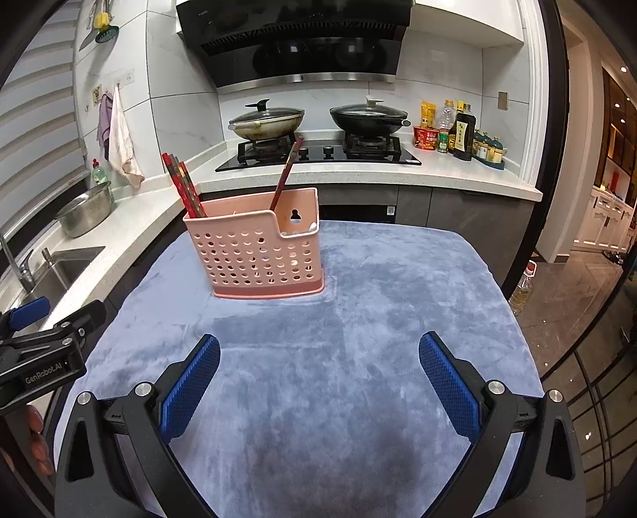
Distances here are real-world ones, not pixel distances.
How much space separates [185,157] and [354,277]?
900 millimetres

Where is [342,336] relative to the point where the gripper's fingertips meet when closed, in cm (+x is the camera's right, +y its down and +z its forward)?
(2.8, 5.0, 17.4)

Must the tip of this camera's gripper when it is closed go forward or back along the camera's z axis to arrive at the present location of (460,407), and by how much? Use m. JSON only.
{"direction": "back", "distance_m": 0.064}

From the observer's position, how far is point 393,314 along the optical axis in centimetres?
32.1

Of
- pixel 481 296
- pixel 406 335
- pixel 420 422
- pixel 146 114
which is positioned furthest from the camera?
pixel 146 114

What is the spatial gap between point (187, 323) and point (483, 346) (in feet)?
1.398

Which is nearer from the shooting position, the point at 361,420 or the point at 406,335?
the point at 361,420

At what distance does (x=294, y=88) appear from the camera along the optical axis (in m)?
1.002

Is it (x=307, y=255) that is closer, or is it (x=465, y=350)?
(x=465, y=350)

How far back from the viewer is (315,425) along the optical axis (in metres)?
0.217

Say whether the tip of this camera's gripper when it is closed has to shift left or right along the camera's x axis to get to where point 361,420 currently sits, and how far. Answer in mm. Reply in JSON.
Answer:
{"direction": "right", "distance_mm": 41}

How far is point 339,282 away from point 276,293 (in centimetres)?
10.0

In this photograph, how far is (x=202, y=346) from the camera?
0.318ft

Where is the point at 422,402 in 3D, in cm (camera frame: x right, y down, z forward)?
(11.1, 14.5, 22.2)

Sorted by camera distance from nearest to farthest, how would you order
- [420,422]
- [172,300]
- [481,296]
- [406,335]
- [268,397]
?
1. [420,422]
2. [268,397]
3. [406,335]
4. [481,296]
5. [172,300]

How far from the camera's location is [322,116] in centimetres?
109.7

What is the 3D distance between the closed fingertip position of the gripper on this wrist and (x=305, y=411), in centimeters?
15.4

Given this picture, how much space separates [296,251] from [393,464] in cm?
28.1

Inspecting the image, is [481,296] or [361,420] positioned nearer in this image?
[361,420]

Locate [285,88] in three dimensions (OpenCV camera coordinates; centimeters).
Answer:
(-17.6, -90.9, 100.2)

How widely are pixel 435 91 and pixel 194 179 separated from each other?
1.235 meters

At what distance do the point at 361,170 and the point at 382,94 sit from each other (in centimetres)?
66.8

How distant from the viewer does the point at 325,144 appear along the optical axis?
1020mm

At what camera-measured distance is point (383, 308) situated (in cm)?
33.1

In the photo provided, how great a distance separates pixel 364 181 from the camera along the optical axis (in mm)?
728

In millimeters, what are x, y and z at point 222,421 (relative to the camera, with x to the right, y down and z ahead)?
(-108, 170, 219)

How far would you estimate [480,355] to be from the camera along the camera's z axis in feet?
0.820
